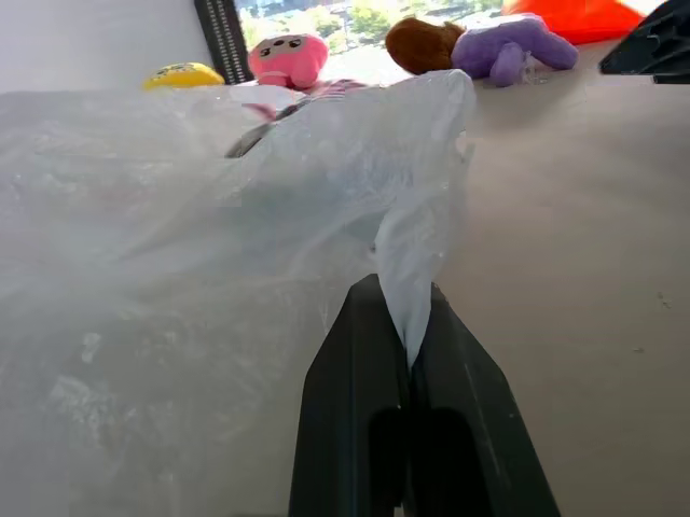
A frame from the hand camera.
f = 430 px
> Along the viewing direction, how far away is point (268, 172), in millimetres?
140
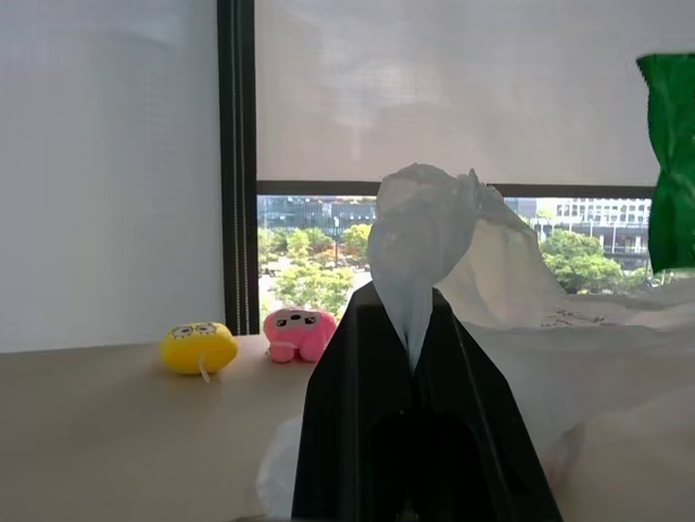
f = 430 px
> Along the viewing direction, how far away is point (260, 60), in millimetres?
810
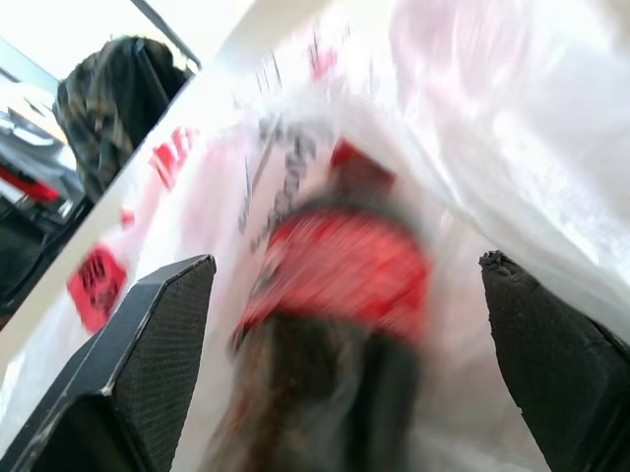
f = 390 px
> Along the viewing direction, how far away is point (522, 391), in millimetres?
83
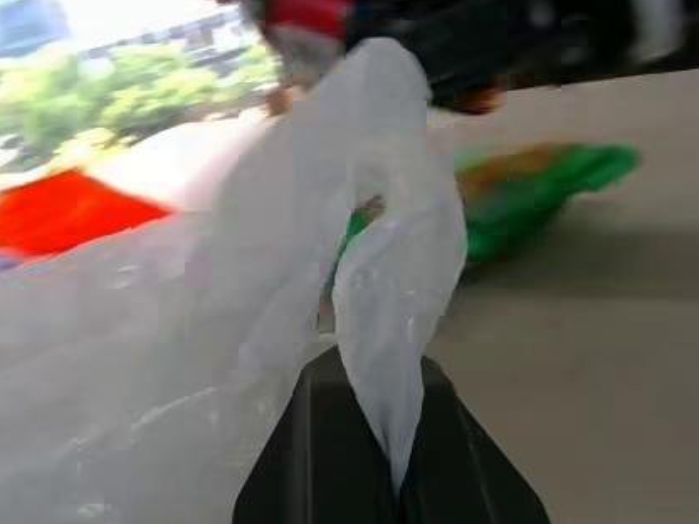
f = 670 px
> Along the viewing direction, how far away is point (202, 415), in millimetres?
106
